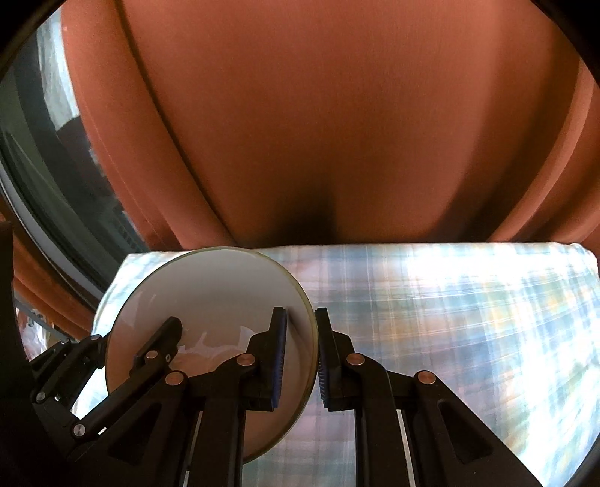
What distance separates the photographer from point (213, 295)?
134 millimetres

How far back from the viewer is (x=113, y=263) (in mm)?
968

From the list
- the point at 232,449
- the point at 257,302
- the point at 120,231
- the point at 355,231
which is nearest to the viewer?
the point at 232,449

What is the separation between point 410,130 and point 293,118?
0.117 m

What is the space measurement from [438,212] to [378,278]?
13.0 centimetres

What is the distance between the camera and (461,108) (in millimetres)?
152

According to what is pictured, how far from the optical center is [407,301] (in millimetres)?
264

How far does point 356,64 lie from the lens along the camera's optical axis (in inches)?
5.32

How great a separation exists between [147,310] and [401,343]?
0.819ft

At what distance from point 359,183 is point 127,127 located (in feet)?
0.887

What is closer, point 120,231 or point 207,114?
point 207,114

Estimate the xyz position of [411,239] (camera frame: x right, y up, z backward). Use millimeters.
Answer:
(176, 26, -328)

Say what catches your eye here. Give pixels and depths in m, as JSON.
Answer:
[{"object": "plaid tablecloth", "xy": [469, 318], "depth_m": 0.234}]

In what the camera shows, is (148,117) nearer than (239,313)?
No

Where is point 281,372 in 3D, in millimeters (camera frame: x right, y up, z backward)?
(-6, -44, -79)

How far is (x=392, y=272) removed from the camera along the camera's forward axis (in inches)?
11.34

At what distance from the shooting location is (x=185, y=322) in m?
0.133

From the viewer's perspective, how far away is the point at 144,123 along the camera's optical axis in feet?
0.524
